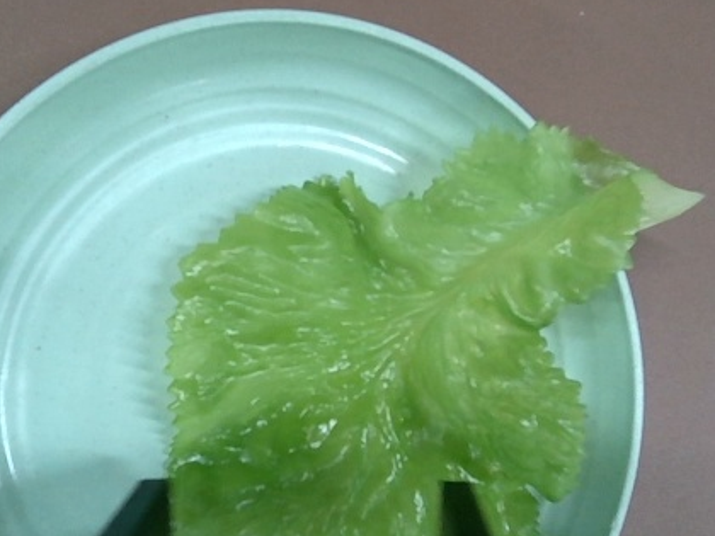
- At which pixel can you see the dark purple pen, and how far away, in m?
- not in frame
